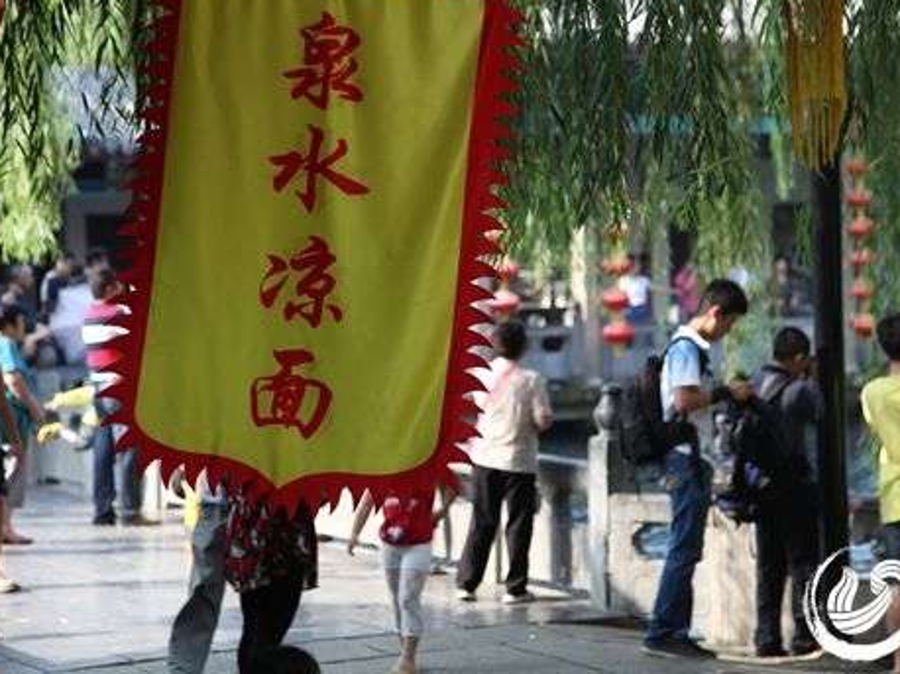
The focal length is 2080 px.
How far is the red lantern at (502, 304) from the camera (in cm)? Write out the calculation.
Edges: (488, 304), (520, 304)
Actual size: about 28.0 cm
Size in the image = 520 - 488 = 32 px
Distance from the camera = focal length * actual size / size in the image = 2080 * 28.0 / 32 = 1820.0 cm
